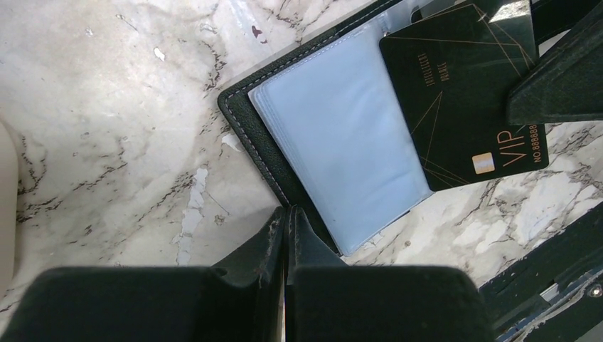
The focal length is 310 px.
Relative to my fingers, the card holder near (313, 112) is on my right.
The sideways correction needed to align the end effector with the dark VIP card near (457, 60) is 7.1 cm right.
Along the gripper's pointing direction, the dark VIP card near (457, 60) lies ahead of the fingertips by 3.6 cm.
